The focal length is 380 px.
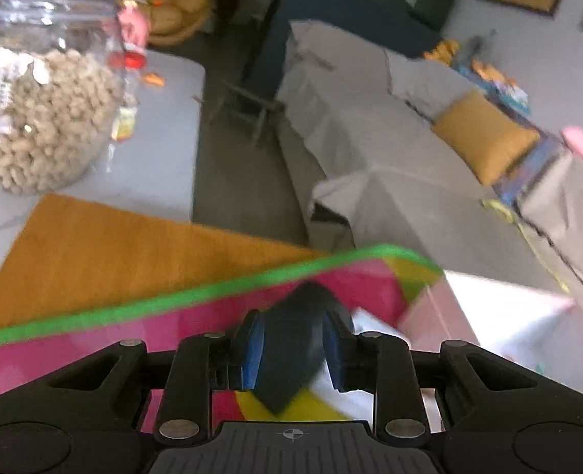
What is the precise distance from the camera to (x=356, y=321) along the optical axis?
259 mm

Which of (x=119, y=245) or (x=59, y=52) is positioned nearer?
(x=119, y=245)

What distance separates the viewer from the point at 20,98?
0.34 m

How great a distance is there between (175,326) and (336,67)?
5.888ft

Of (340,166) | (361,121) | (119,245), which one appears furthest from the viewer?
(361,121)

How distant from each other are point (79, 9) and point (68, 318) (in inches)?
14.61

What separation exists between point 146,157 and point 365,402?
525mm

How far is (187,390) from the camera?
0.07 metres

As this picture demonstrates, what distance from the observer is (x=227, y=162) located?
4.953ft

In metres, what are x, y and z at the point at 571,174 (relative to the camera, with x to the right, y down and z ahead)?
(0.871, -0.186, 0.943)

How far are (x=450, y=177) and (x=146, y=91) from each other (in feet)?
2.81

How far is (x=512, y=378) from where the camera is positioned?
7.3 centimetres

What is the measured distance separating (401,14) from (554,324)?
2.07m

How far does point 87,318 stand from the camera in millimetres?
196

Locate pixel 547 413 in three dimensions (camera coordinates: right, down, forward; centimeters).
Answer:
(4.9, 3.5, 5.6)

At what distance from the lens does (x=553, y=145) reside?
99.8cm

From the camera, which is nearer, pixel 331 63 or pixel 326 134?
pixel 326 134

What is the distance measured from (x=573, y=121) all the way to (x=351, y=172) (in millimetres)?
991

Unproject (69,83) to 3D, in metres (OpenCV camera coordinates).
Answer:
(-0.272, -0.186, 0.384)

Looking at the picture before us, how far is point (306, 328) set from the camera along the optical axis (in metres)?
0.20

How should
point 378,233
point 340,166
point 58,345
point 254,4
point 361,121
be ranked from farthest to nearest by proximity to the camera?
point 254,4 > point 361,121 > point 340,166 > point 378,233 > point 58,345

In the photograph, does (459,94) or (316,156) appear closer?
(316,156)

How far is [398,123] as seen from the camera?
1310mm
